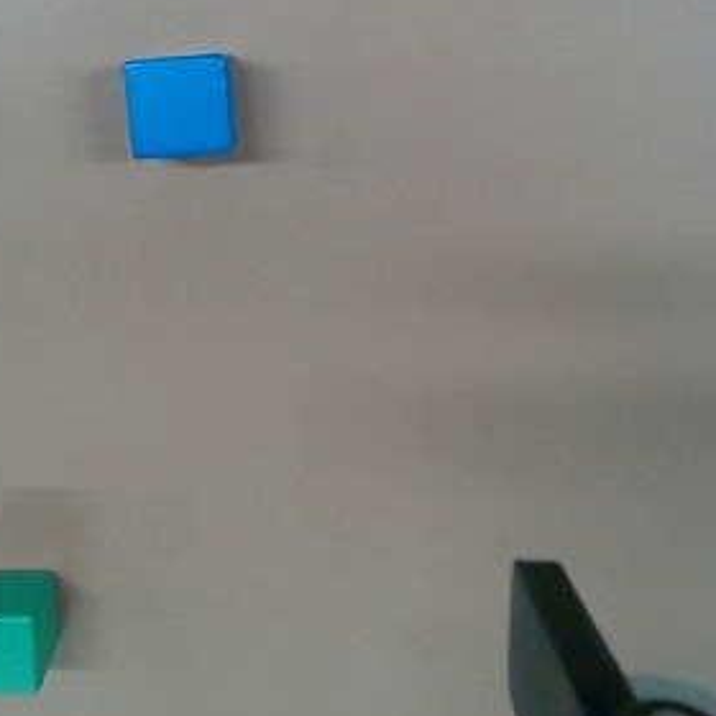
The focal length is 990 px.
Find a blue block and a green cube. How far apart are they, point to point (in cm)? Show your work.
Blue block: at (177, 98), depth ≈ 49.1 cm
Green cube: at (8, 609), depth ≈ 55.4 cm
Gap in the image plane ≈ 29.8 cm
Depth gap = 55.4 − 49.1 = 6.3 cm
Total distance = √(gap in the image plane² + depth gap²) = √(29.8² + 6.3²) = 30.5 cm
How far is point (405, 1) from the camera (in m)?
0.530
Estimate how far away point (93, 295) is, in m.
0.559
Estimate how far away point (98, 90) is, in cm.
53.8
